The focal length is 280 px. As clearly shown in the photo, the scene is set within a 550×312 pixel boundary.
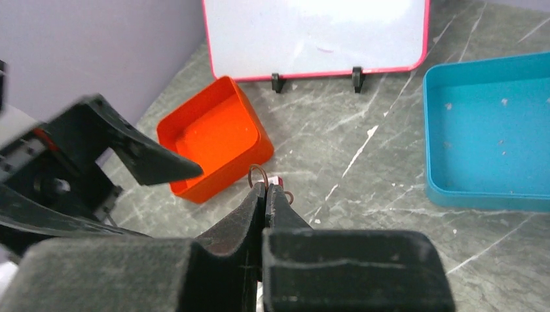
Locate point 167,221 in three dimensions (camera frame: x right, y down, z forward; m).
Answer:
(-0.202, 0.124, 0.538)

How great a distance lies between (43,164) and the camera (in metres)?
0.226

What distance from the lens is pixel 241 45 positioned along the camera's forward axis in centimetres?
56.0

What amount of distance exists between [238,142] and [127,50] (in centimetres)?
33.6

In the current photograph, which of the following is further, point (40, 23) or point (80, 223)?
point (40, 23)

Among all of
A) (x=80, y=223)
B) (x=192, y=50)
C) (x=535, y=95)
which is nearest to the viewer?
(x=80, y=223)

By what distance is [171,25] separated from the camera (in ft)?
2.202

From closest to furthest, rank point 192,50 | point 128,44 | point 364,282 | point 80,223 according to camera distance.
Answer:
point 364,282
point 80,223
point 128,44
point 192,50

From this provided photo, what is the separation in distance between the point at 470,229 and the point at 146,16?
28.14 inches

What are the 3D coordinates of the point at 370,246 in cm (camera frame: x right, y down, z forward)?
(1.1, 1.1, 3.3)

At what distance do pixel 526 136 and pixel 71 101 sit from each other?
2.583ft

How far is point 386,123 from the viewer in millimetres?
442

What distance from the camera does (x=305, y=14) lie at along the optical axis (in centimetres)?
47.4

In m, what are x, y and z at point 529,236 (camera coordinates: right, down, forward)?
(0.293, 0.093, 0.319)

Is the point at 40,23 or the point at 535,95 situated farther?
the point at 40,23

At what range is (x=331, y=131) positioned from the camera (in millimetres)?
475

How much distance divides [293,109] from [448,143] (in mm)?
256

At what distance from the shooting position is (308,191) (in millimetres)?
449

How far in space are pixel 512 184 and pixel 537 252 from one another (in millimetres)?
79

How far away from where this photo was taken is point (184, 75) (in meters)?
0.697

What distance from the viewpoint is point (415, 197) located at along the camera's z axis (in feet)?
1.257

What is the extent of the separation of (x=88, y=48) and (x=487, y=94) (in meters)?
0.712

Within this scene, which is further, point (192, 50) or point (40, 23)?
point (192, 50)
